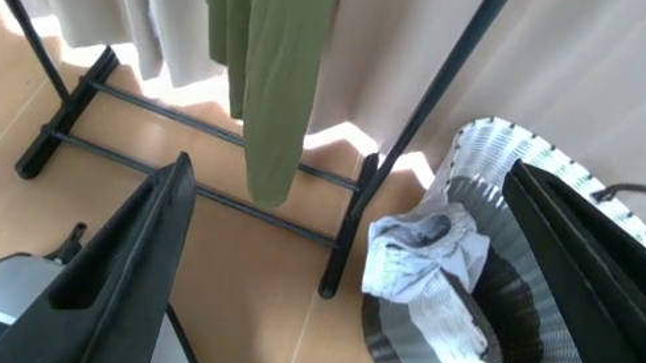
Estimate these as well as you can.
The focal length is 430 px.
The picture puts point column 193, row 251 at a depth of 96.3 centimetres.
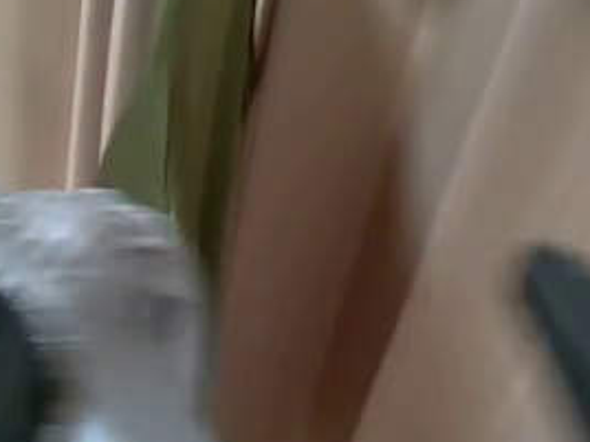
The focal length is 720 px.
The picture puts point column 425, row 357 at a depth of 61.9 centimetres.
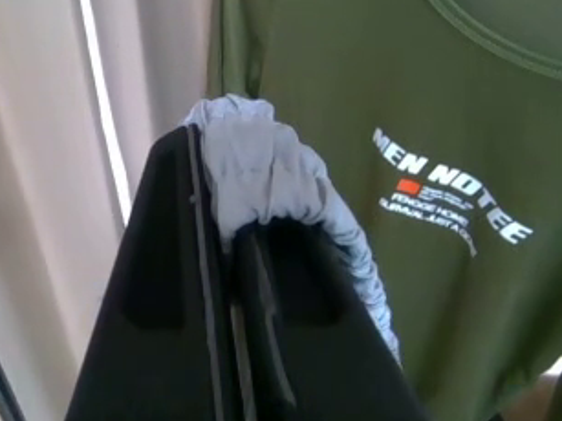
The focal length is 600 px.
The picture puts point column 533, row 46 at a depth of 41.4 centimetres.
